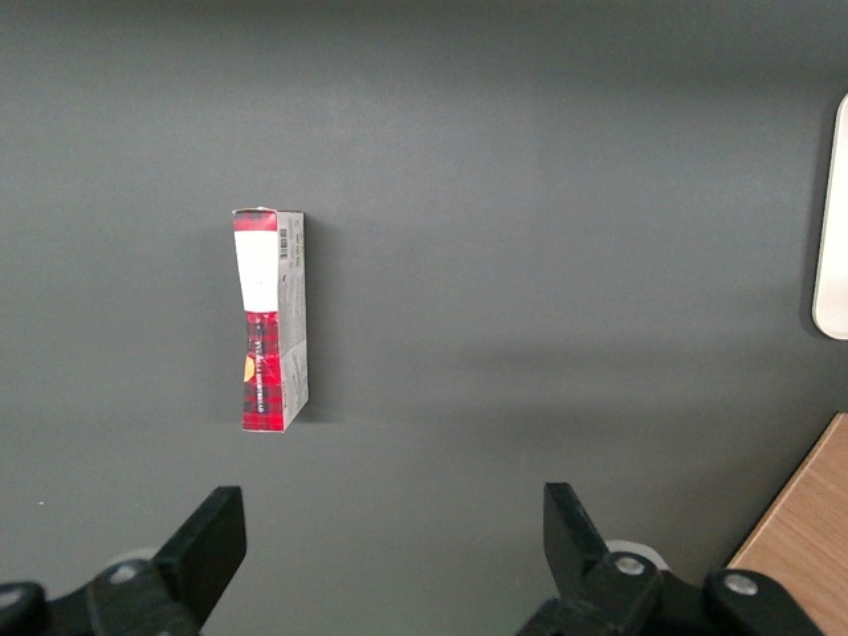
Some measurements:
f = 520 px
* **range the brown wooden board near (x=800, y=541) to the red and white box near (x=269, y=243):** 610 mm
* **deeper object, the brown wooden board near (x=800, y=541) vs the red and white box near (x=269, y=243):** the brown wooden board
